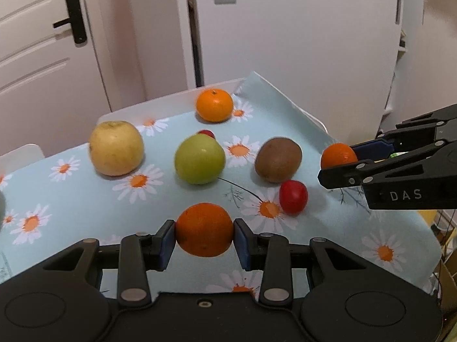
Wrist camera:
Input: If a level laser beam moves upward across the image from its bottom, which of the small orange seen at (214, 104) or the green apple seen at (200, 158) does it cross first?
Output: the green apple
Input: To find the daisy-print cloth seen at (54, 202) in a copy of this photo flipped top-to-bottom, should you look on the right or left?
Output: left
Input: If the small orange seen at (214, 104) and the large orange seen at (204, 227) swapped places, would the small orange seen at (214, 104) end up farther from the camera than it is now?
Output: no
